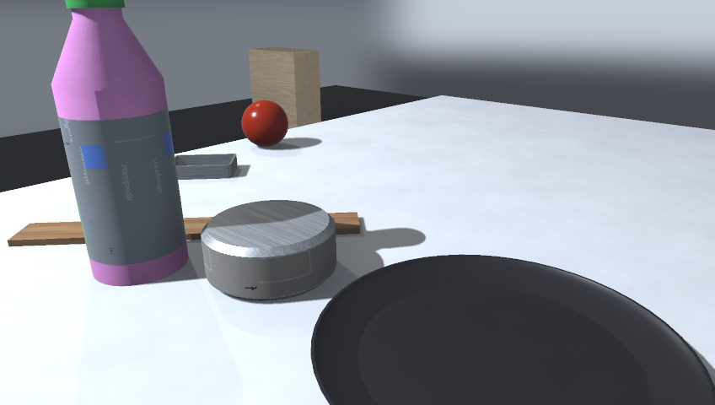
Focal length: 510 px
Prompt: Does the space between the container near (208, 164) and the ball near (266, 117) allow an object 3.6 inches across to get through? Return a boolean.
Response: false

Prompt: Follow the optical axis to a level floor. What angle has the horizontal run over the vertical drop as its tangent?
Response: about 69 deg

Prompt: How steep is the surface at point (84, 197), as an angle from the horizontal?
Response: about 90 deg

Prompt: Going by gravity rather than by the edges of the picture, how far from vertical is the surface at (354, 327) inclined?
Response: about 70 deg

